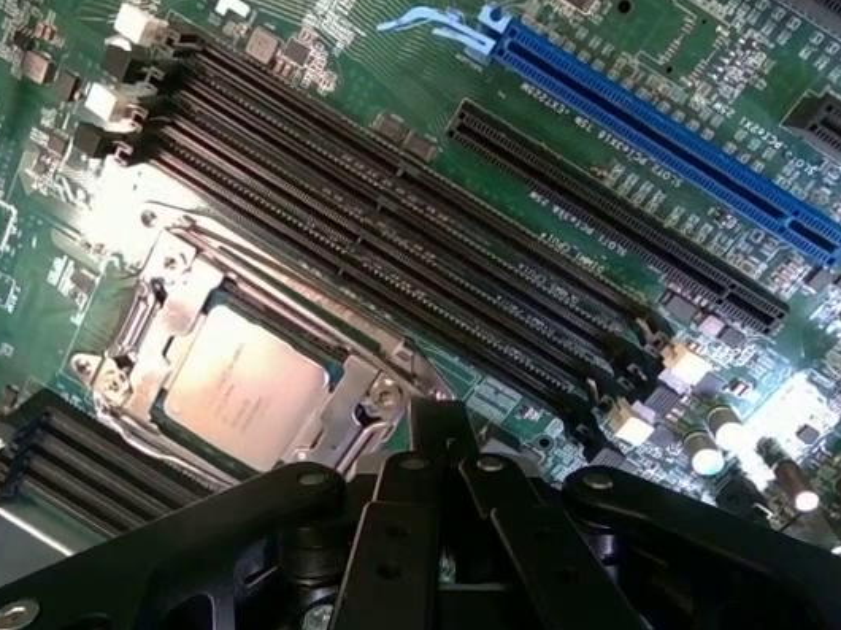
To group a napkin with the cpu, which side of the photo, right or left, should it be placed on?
left

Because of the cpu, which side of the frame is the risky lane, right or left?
left

